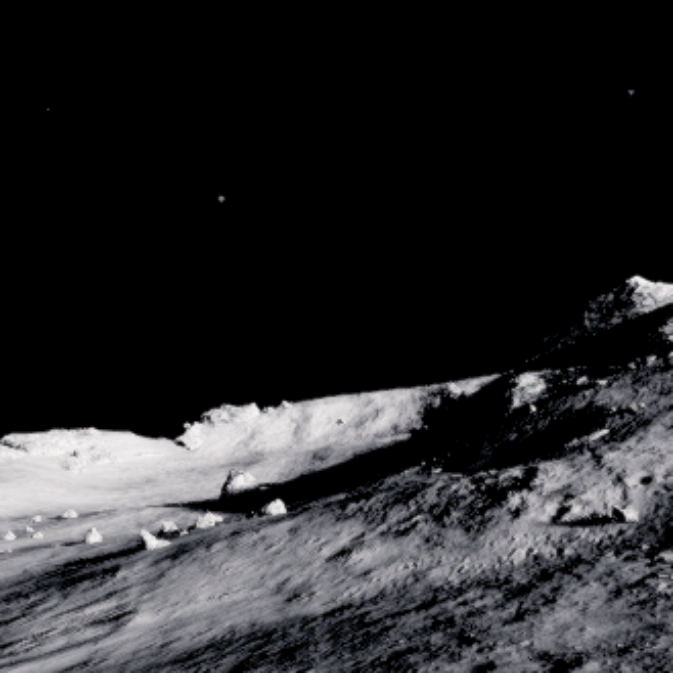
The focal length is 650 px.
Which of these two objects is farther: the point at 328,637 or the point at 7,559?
the point at 7,559

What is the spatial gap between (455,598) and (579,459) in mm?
16938

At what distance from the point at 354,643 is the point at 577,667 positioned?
475cm

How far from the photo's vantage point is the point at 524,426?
46.6m

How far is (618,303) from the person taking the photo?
7310 centimetres

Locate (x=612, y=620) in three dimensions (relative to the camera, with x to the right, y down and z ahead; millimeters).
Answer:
(4718, 4969, 11095)

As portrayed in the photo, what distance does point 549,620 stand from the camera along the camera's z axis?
38.4 ft

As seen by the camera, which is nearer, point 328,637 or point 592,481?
point 328,637

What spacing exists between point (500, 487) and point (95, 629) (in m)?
17.0

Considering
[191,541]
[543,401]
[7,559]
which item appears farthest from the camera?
[543,401]

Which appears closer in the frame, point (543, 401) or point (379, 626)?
point (379, 626)

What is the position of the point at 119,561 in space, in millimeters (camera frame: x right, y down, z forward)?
(-11267, 11781, 31511)

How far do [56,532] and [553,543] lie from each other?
6169cm

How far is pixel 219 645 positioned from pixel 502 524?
38.8 ft

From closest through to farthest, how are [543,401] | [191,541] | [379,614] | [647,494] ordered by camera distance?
[379,614] → [647,494] → [191,541] → [543,401]

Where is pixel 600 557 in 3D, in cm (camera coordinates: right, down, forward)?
(701, 607, 1756)

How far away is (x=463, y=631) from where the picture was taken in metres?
11.8

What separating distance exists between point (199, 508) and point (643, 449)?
54888 millimetres

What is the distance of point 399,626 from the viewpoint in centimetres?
1298

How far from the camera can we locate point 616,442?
107 ft

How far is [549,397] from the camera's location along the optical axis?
5425cm

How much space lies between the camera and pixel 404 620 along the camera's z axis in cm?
1355

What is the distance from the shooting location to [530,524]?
21.8m
